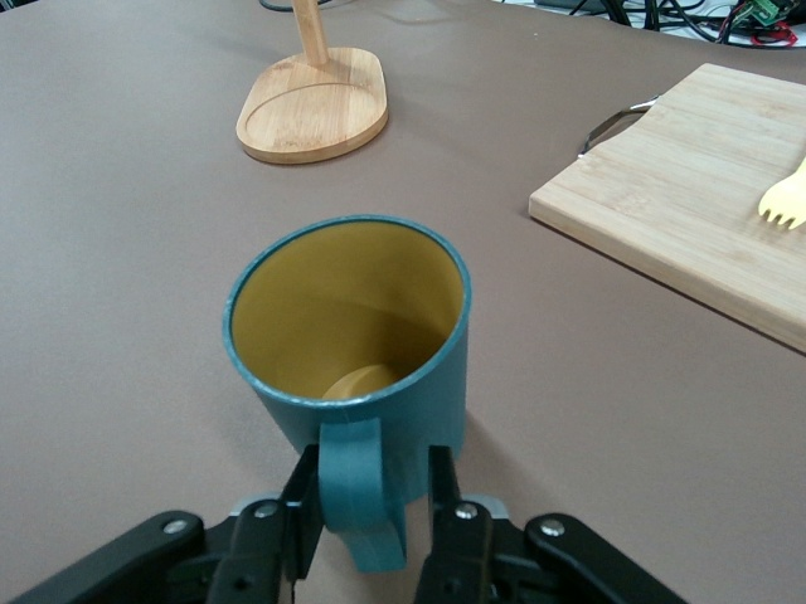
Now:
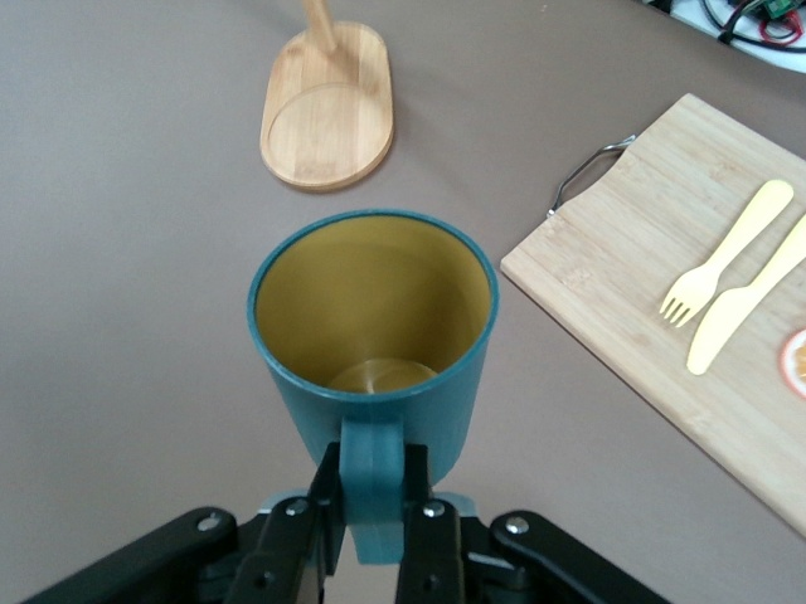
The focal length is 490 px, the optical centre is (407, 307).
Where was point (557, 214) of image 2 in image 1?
[590, 154]
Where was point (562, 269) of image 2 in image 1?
[610, 198]
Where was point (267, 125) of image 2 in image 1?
[246, 114]
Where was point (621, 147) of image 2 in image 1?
[644, 107]
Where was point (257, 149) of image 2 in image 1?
[233, 131]
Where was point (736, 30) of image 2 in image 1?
[730, 40]
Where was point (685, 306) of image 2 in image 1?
[786, 216]
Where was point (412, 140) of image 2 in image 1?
[409, 121]
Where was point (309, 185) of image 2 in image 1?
[289, 154]
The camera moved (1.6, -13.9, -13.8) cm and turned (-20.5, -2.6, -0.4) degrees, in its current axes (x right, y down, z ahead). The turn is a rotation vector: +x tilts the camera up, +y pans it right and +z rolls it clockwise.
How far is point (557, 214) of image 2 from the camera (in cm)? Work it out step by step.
Same point in image 1: (590, 154)
Lens distortion: small
Without the rotation = (590, 154) rotated by (20.5, 2.6, 0.4) degrees = (660, -78)
Shift in y = -78 - 214 = -292 px
Pixels from centre = -78 - 307 = -385 px
Depth = (focal length · move down - pixels from centre · move ahead) / shift = (490 · (-13.9) - (-385) · (-13.8)) / (-292) = (-6811 - 5313) / (-292) = -12124 / (-292) = 41.5 cm
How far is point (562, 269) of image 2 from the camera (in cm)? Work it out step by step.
Same point in image 1: (610, 198)
Lens distortion: small
Without the rotation = (610, 198) rotated by (20.5, 2.6, 0.4) degrees = (675, -15)
Shift in y = -15 - 269 = -284 px
Pixels from centre = -15 - 307 = -322 px
Depth = (focal length · move down - pixels from centre · move ahead) / shift = (490 · (-13.9) - (-322) · (-13.8)) / (-284) = (-6811 - 4443.6) / (-284) = -11254.6 / (-284) = 39.6 cm
